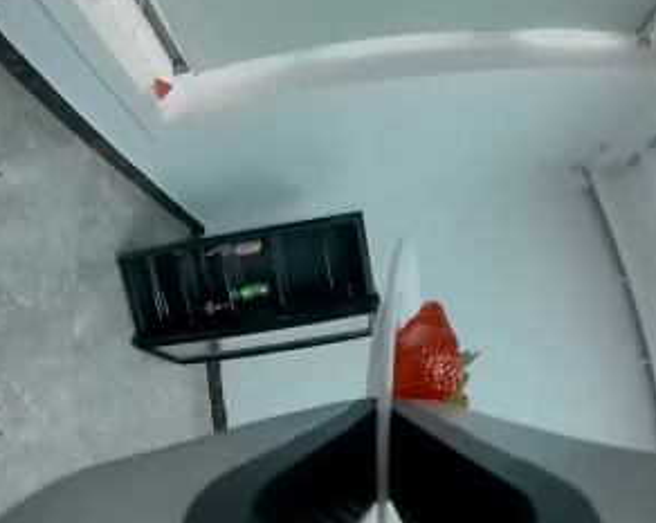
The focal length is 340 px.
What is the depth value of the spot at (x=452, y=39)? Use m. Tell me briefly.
The distance between the lens and the spot at (x=452, y=39) is 1.085 m.

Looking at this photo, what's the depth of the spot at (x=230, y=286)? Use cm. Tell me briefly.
From where the picture was taken, the spot at (x=230, y=286) is about 147.7 cm away.

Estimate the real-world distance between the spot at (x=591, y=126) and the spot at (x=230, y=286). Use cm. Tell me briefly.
The spot at (x=230, y=286) lies at a distance from the spot at (x=591, y=126) of about 200.0 cm.

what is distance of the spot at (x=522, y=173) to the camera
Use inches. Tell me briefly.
Looking through the camera, the spot at (x=522, y=173) is about 73.8 in away.

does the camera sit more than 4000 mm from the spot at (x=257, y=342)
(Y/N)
N

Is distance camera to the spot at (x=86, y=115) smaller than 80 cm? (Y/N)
N

